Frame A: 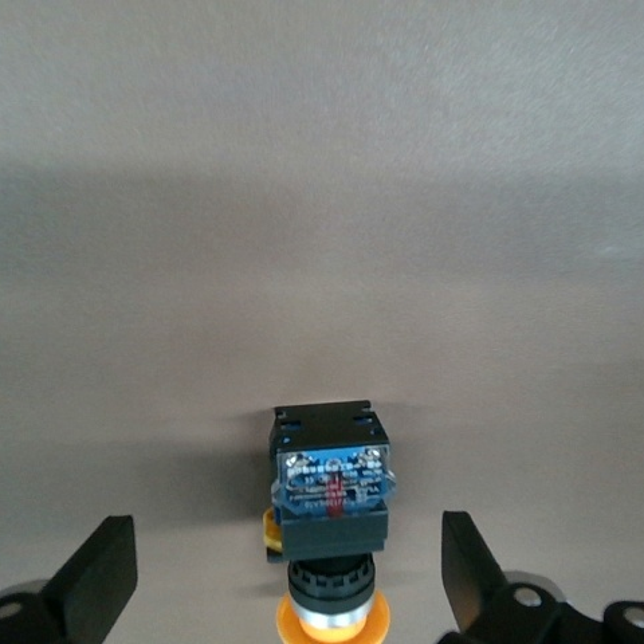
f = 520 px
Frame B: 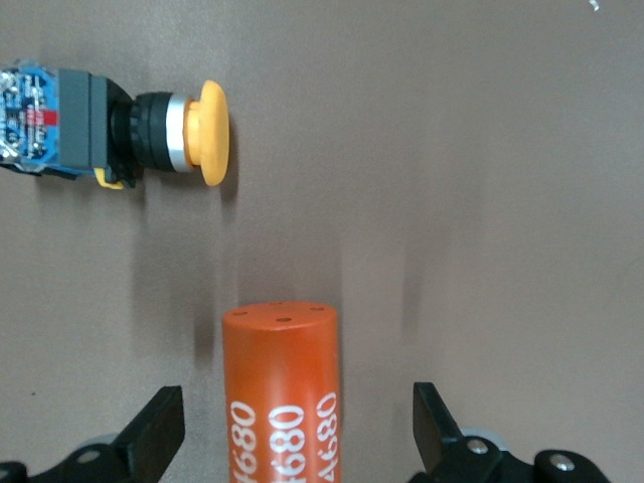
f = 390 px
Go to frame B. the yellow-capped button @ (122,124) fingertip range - 0.125 m
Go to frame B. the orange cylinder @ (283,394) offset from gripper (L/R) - left: 0.005 m
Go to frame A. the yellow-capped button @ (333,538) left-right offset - right: 0.013 m
